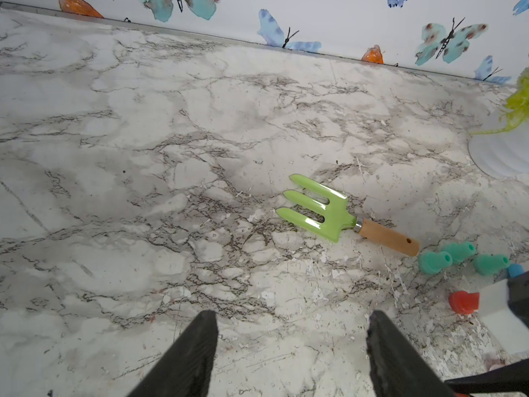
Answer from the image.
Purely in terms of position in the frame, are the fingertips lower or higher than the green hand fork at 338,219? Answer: lower
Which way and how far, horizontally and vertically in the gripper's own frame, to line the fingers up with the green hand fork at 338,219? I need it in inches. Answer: right by 2.7, then down by 4.3
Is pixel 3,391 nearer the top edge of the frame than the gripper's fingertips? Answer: no
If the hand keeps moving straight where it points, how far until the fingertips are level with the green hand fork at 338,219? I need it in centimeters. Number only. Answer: 21.5
